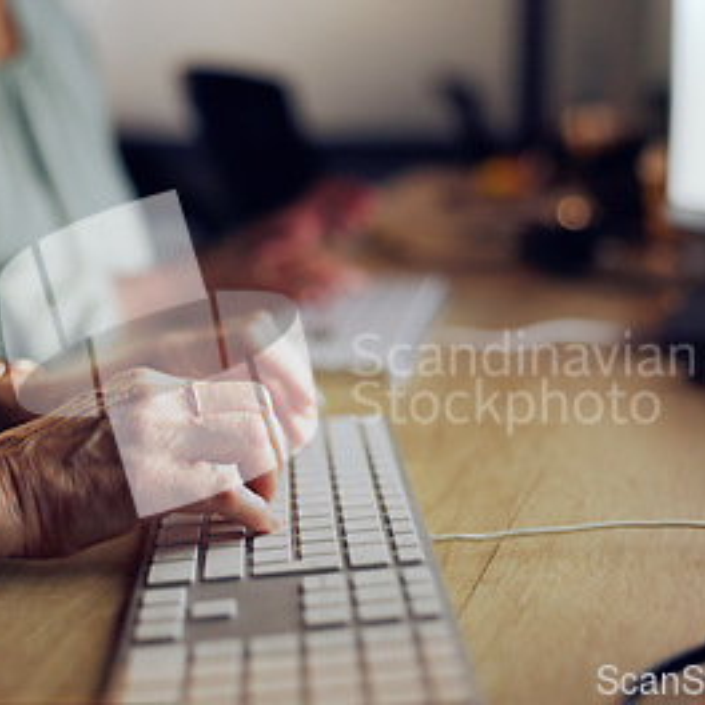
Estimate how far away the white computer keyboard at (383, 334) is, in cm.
110.4
